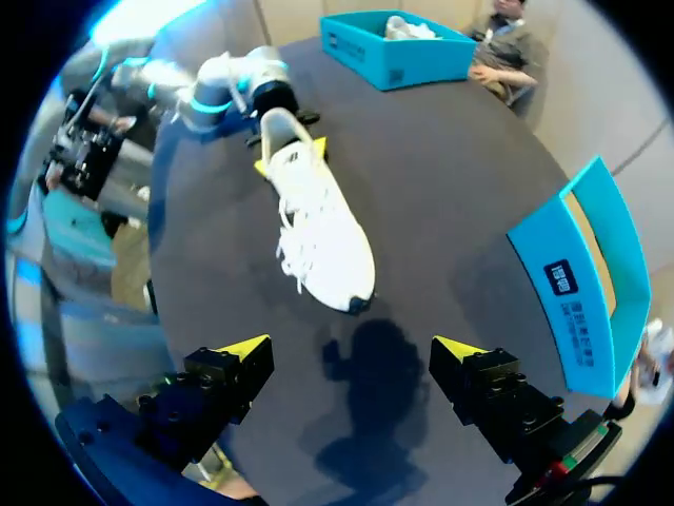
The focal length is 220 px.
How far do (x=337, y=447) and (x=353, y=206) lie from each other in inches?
14.93

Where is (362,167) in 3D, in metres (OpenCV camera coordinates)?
(0.018, -0.155, 0.351)

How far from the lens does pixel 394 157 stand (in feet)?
1.16

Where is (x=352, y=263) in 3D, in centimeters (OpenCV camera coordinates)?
(0.0, 0.4, 25.0)

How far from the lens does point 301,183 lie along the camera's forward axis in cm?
24.6

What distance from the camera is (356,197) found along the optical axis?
33.8 cm

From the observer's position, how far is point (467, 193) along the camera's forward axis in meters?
0.33

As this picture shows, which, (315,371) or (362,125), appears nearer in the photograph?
(315,371)

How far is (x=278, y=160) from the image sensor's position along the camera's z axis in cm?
24.5

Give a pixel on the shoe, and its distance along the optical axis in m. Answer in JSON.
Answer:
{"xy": [315, 221], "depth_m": 0.246}

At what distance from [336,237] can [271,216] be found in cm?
15.4

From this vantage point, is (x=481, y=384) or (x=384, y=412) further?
(x=384, y=412)

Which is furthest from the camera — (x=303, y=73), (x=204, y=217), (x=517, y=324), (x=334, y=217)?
(x=303, y=73)

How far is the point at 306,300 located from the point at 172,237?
331mm

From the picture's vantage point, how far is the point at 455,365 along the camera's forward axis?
8.6cm

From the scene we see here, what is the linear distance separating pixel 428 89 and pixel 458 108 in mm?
94

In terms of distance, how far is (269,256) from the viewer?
32.4 cm

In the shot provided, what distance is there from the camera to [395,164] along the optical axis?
350 millimetres
